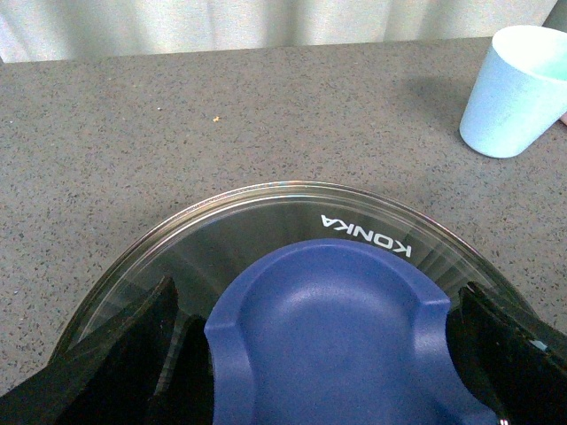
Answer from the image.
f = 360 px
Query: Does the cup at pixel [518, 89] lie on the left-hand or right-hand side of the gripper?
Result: right
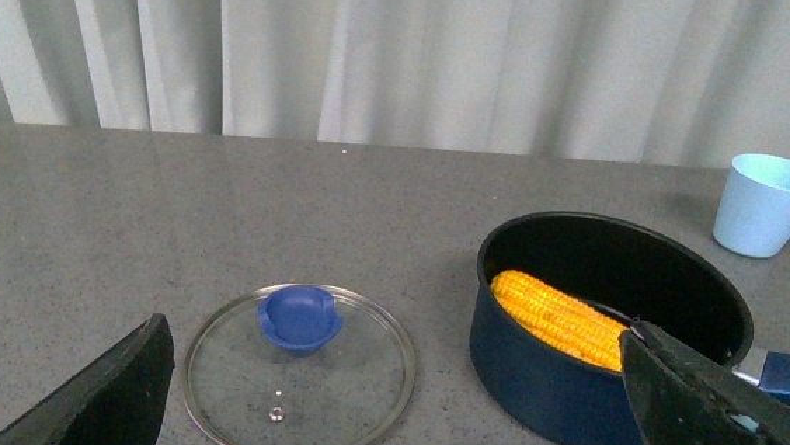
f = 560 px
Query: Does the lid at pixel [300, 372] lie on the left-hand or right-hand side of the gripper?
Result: left
